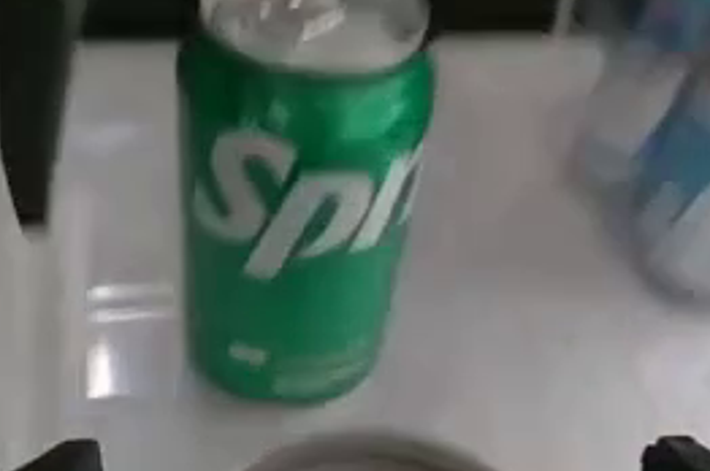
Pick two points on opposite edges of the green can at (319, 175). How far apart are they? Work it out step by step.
Real span ≈ 5.8 cm
Endpoints: (182, 175), (415, 175)
Span in pixels = 415 - 182 = 233 px
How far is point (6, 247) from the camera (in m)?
0.322
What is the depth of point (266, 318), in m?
0.240
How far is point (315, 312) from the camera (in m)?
0.239
